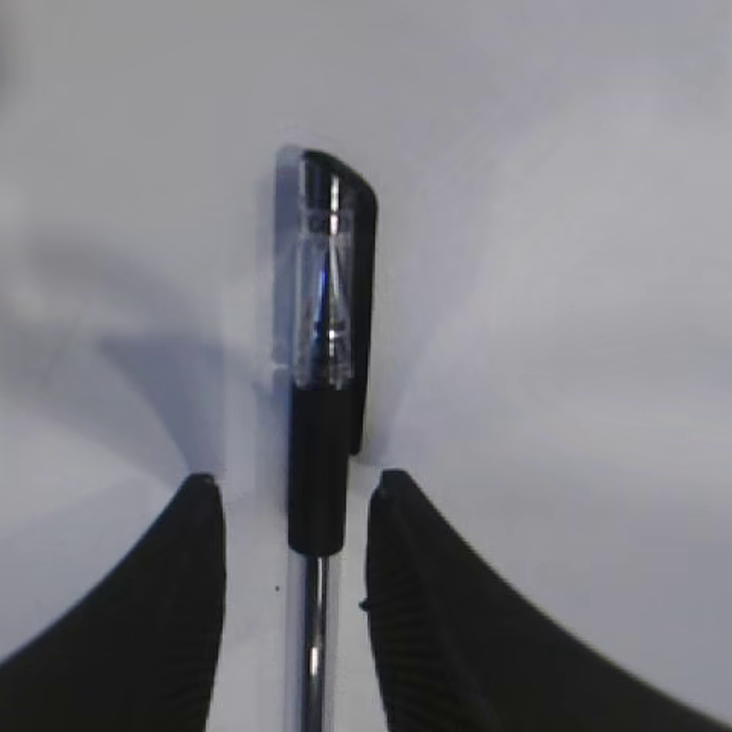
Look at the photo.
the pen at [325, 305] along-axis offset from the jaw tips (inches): 0.5
